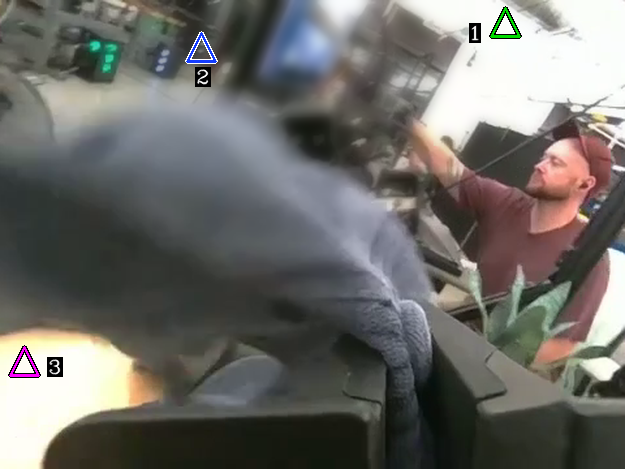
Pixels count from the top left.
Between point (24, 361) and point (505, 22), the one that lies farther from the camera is point (505, 22).
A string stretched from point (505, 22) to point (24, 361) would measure 17.6 ft.
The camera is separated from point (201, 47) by 18.9 ft.
